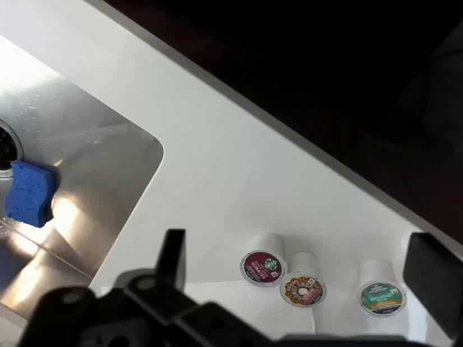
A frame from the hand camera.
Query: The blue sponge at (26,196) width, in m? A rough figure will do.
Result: 0.08 meters.
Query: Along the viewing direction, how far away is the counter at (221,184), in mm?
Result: 451 millimeters.
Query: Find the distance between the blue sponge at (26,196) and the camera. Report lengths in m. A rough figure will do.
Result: 0.72 meters.
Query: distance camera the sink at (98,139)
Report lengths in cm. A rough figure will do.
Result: 66 centimeters.
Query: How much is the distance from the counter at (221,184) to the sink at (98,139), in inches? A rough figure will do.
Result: 12 inches.
